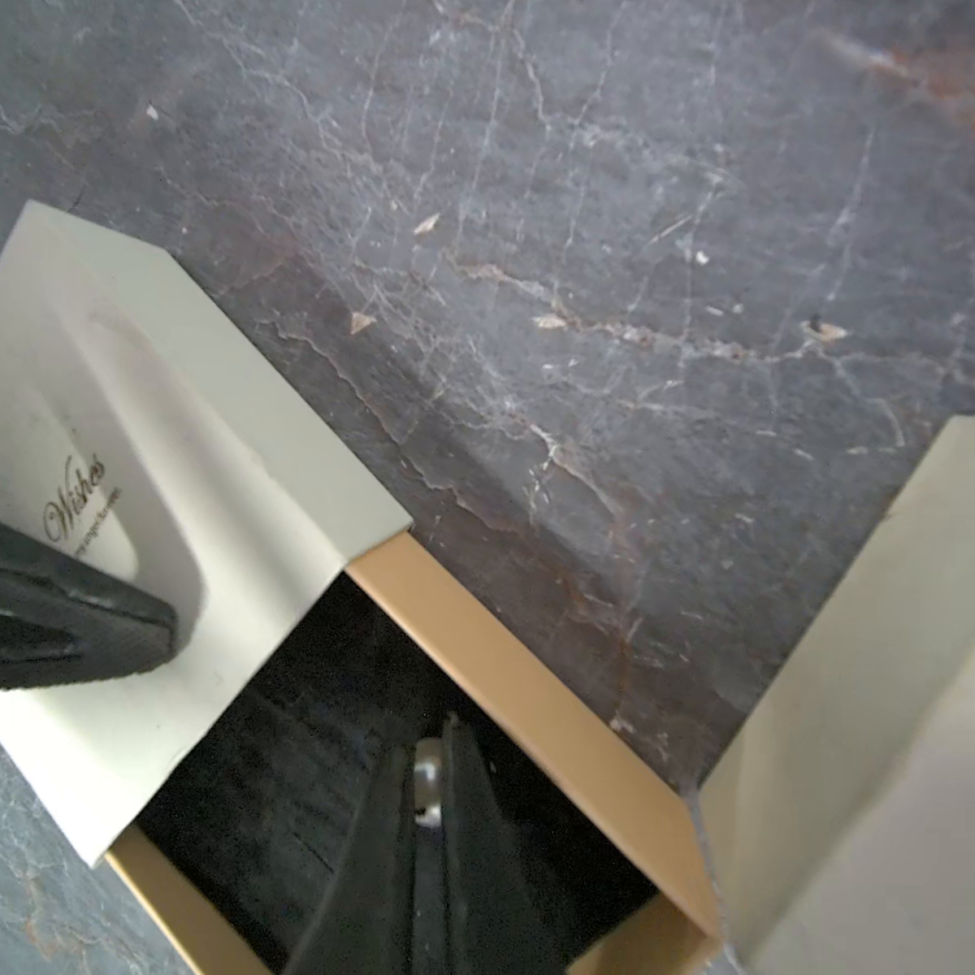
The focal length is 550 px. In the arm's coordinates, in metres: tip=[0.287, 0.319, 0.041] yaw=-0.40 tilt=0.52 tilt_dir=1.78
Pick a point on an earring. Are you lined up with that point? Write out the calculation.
Earring: at (431, 786)
Spot straight below the gripper: (421, 784)
Error right in the image ≈ 0.004 m
Error up in the image ≈ 0.004 m
Image right, in the arm's axes = (cos(yaw), sin(yaw)) = (cos(-0.40), sin(-0.40)) = (0.921, -0.389)
Image up, in the arm's axes = (-sin(yaw), cos(yaw)) = (0.389, 0.921)
Move = error right × image right + error up × image up = 0.004 × (0.921, -0.389) + 0.004 × (0.389, 0.921) = (0.005, 0.002) m
New position = tip + move = (0.287, 0.319) + (0.005, 0.002) = (0.292, 0.321) m
Length of the move = √(0.005² + 0.002²) = 0.005 m
Lined up (within 0.02 m)? 0.005 < 0.02, so yes
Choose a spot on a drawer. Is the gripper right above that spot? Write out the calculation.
Drawer: at (502, 659)
Spot straight below the gripper: (421, 784)
Error right in the image ≈ 0.011 m
Error up in the image ≈ 0.017 m
Image right, in the arm's axes = (cos(yaw), sin(yaw)) = (cos(-0.40), sin(-0.40)) = (0.921, -0.389)
Image up, in the arm's axes = (-sin(yaw), cos(yaw)) = (0.389, 0.921)
Move = error right × image right + error up × image up = 0.011 × (0.921, -0.389) + 0.017 × (0.389, 0.921) = (0.017, 0.011) m
New position = tip + move = (0.287, 0.319) + (0.017, 0.011) = (0.304, 0.330) m
Length of the move = √(0.017² + 0.011²) = 0.02025 m
Lined up (within 0.02 m)? 0.02025 ≥ 0.02, so no
